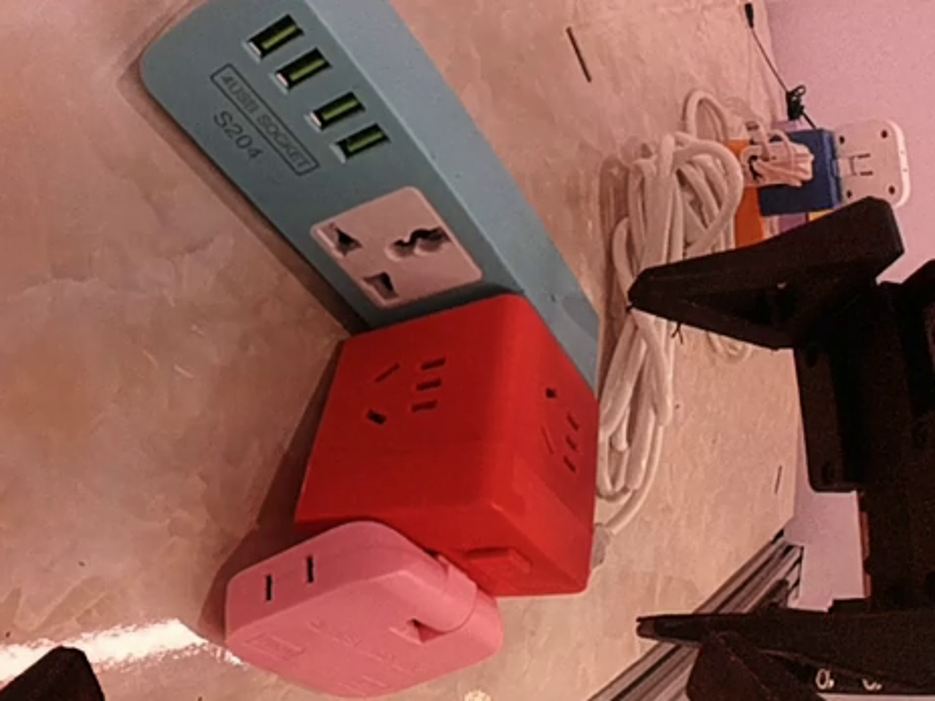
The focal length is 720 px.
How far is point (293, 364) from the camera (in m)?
0.198
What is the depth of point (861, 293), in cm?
17.7
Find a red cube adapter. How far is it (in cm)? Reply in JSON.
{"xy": [455, 439], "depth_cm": 16.1}
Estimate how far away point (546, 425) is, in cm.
17.2
